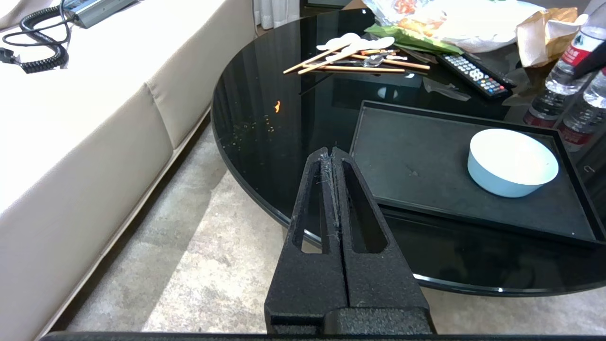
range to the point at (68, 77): 81.1 cm
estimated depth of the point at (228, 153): 54.1 cm
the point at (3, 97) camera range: 74.9 cm
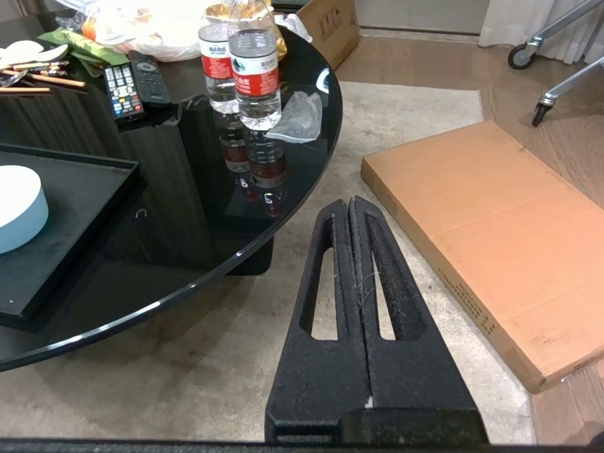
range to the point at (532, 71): 161.0 cm
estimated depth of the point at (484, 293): 82.2 cm
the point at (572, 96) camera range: 148.3 cm
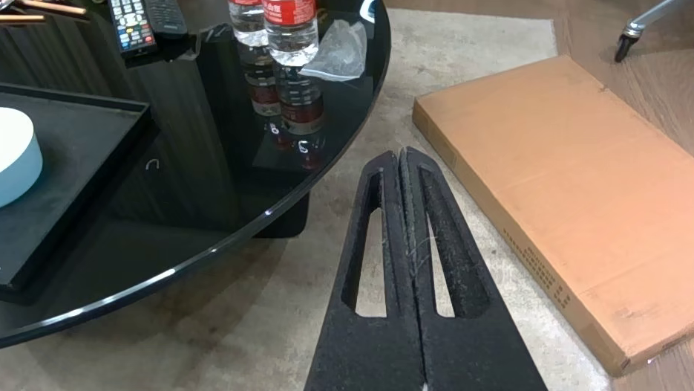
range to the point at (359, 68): 60.5 cm
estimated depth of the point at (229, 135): 53.8 cm
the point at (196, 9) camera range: 74.5 cm
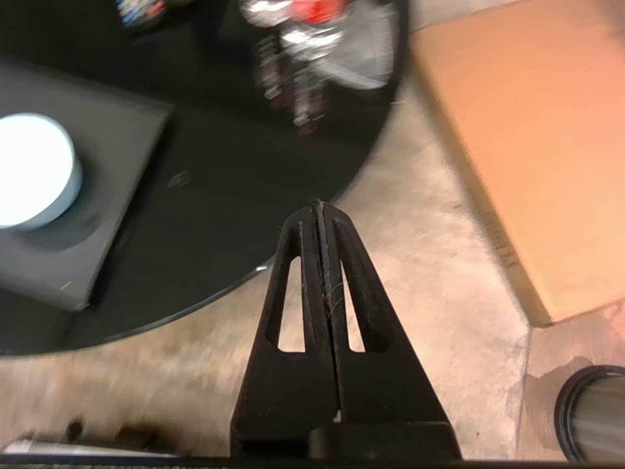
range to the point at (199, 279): 43.4 cm
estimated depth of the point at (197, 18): 54.7 cm
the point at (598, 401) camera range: 77.6 cm
